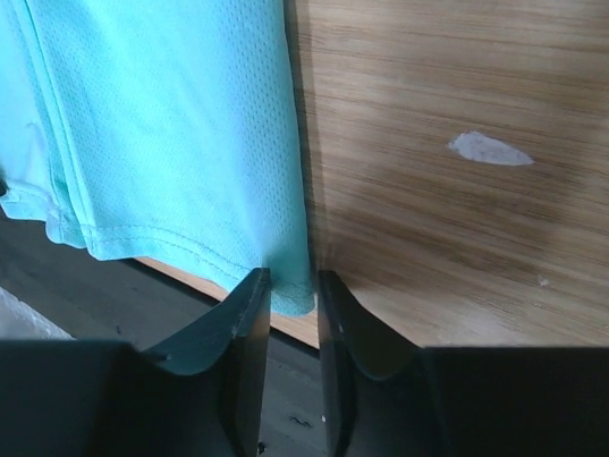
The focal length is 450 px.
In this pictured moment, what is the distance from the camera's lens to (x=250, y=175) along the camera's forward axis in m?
0.13

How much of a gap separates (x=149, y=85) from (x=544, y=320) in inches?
5.34

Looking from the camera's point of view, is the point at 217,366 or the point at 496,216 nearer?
the point at 217,366

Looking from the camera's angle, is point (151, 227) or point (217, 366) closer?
point (217, 366)

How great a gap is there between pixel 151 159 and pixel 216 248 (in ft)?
0.13

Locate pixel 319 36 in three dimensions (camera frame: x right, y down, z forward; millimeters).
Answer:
(4, -48, 110)

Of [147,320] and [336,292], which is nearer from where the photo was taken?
[336,292]

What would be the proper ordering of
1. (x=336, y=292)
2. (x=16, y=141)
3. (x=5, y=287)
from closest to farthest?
(x=336, y=292), (x=16, y=141), (x=5, y=287)

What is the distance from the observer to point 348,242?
0.14 metres

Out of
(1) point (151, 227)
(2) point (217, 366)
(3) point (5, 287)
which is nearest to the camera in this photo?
(2) point (217, 366)

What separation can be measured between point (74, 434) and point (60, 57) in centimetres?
16.2

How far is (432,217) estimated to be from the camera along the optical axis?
117mm

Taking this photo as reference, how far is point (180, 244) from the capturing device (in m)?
0.17

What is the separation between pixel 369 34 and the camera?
0.10m

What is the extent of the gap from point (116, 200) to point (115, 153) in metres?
0.02

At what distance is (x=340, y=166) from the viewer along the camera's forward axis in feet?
0.41

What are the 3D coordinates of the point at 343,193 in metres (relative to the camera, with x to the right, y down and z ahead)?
(0.011, -0.010, 0.129)

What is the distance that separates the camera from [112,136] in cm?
16.4

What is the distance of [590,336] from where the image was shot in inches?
4.26

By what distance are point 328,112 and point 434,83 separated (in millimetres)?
30

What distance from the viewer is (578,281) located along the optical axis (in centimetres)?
10.3

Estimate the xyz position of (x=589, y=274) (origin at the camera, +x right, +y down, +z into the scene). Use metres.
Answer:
(0.065, 0.011, 0.101)

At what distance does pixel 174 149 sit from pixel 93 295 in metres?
0.16
